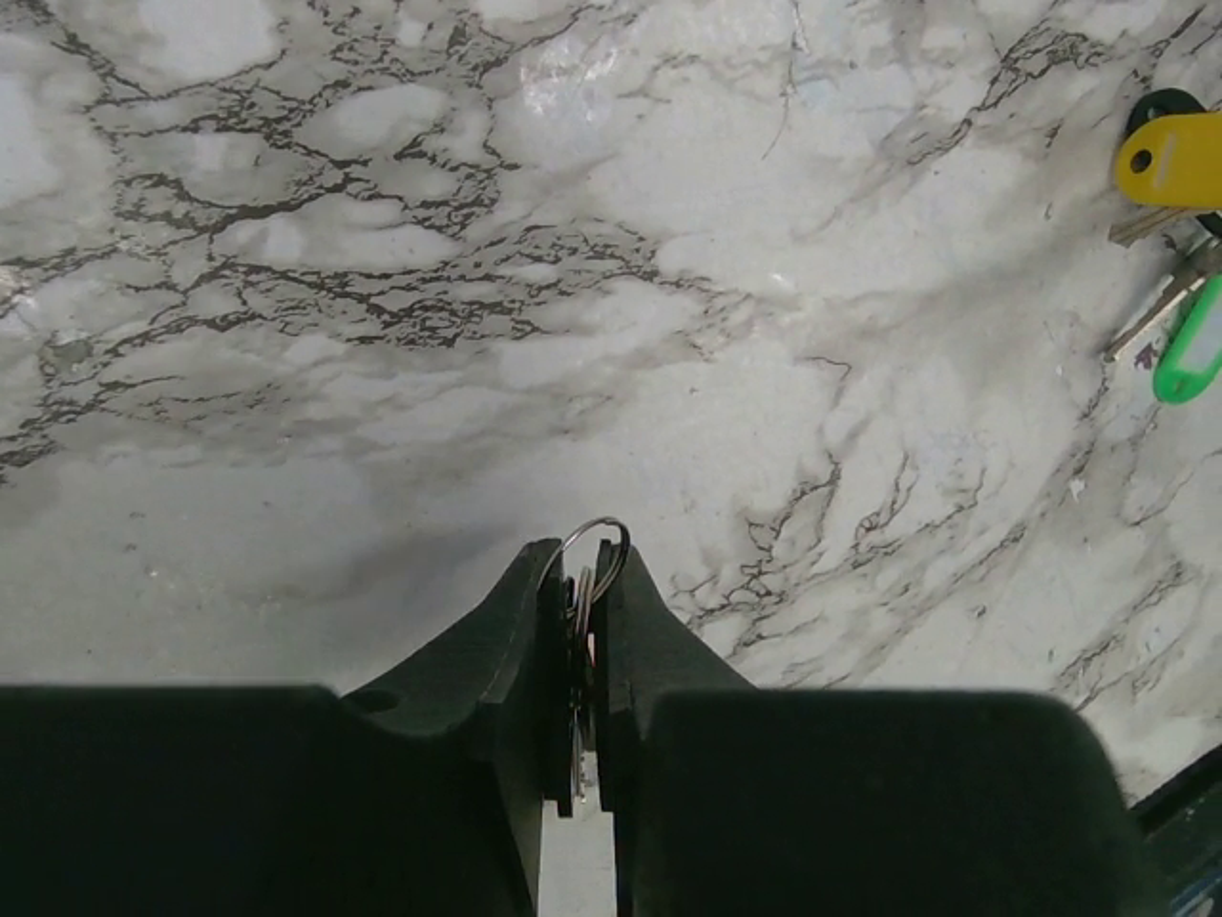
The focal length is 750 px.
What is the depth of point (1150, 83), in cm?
20.4
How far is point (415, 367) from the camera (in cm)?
15.1
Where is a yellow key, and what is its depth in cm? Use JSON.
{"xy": [1169, 167], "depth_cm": 19.2}
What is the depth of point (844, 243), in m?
0.181
